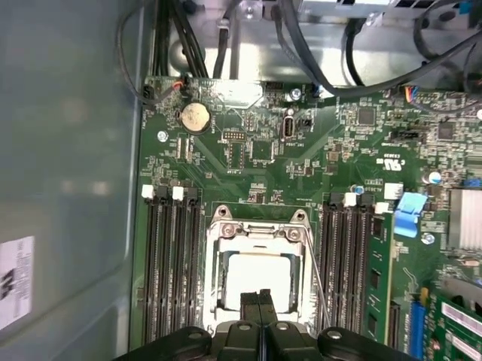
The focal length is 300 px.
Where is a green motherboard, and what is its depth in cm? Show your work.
Position in the image: (268, 152)
Opposite edges: (137, 213), (448, 218)
Span in pixels = sqrt((448 - 137)**2 + (218 - 213)**2) = 311 px
Real span ~ 22.4 cm
Distance = focal length * real span / span in pixels = 300 * 22.4 / 311 = 21.6 cm
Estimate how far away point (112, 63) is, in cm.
17.4
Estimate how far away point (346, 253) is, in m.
0.21
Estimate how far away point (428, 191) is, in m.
0.21
